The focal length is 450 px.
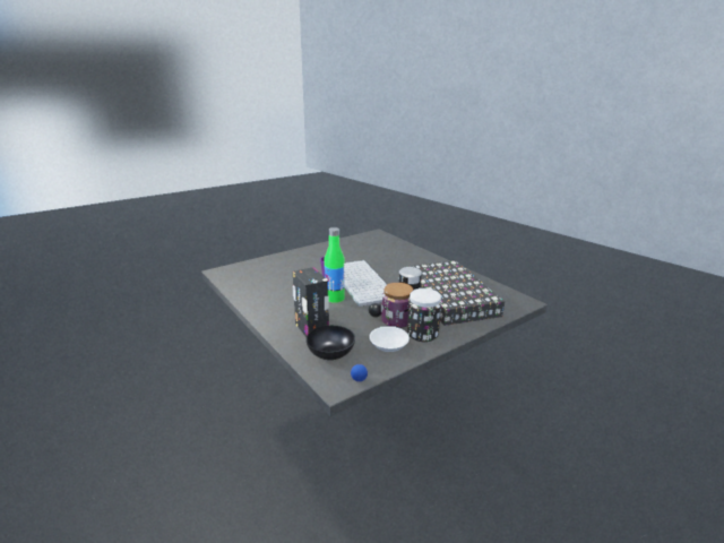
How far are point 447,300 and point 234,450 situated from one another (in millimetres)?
1046

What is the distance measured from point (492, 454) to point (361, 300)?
0.867 m

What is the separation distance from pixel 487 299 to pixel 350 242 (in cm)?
72.2

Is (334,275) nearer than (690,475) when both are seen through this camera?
Yes

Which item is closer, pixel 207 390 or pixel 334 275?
pixel 334 275

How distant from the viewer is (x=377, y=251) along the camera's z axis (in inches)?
70.89

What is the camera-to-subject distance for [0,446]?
5.766ft

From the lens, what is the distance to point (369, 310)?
1.323 m

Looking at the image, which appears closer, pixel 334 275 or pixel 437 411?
pixel 334 275

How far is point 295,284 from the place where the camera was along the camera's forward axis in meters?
1.223

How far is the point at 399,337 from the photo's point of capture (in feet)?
3.988

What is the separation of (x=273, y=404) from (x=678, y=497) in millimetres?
1557

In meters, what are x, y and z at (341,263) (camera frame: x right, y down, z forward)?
(-0.063, -0.026, 1.369)

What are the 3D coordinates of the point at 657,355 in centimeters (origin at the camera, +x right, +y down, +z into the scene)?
(153.0, 43.6, 234.7)

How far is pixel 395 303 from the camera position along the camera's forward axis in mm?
1246

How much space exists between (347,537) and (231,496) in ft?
1.420

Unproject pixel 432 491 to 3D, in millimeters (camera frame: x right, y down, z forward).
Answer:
(248, 771, 1591)

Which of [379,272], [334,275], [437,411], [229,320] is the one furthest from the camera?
[229,320]

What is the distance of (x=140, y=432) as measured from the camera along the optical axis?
1.829 meters

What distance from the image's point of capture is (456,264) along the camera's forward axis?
1.566m

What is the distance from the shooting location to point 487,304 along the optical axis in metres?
1.310

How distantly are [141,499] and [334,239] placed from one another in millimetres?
1121

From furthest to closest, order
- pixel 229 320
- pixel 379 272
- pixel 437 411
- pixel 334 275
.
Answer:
pixel 229 320
pixel 437 411
pixel 379 272
pixel 334 275
